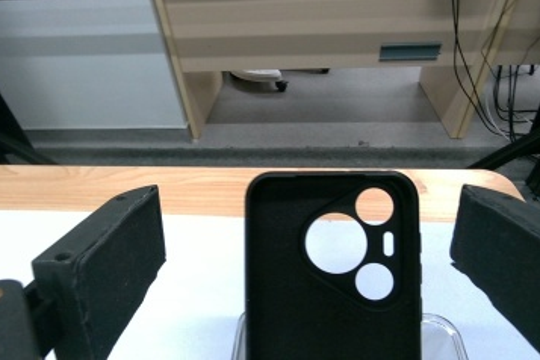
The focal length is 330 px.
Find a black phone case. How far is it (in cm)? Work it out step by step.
Location: (313, 319)
Edge pixels: (245, 265), (419, 265)
Size in pixels = 419 - 245 = 174 px
True size ~ 7.8 cm
Depth = focal length * true size / size in pixels = 330 * 7.8 / 174 = 14.8 cm
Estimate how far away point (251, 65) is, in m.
1.310
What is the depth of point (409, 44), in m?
1.184
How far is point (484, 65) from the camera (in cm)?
119.3
